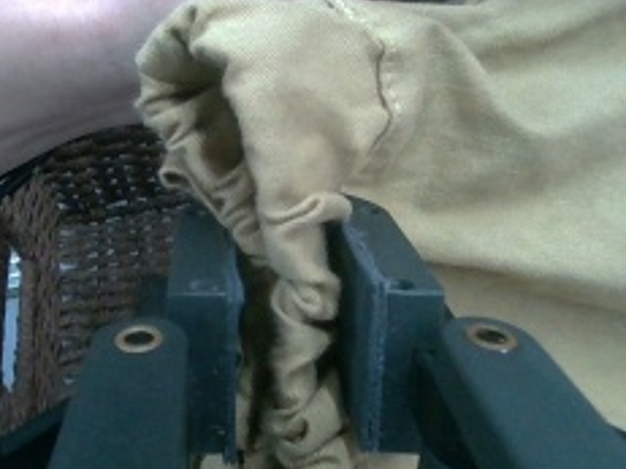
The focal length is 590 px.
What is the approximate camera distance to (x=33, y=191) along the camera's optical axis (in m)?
0.323

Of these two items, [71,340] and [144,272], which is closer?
[71,340]

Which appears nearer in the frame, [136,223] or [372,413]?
[372,413]

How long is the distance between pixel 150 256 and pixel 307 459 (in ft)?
0.978

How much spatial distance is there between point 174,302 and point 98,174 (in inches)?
12.77

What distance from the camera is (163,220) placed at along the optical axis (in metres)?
0.393

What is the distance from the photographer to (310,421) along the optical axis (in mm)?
91

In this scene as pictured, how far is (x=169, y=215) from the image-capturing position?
395 mm

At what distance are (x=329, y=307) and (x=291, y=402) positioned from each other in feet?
0.051

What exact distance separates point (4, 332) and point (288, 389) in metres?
0.226

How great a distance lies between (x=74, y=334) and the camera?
33.0 cm

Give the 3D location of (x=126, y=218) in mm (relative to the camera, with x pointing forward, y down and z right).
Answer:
(393, -11, -129)

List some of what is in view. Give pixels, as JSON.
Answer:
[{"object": "mustard-yellow cloth", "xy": [602, 145]}]

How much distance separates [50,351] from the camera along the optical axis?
11.62 inches

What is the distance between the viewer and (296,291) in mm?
90

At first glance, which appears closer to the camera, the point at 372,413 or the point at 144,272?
the point at 372,413

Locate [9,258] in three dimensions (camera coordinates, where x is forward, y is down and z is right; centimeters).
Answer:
(25.9, 1.2, -14.2)

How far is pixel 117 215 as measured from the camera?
394mm
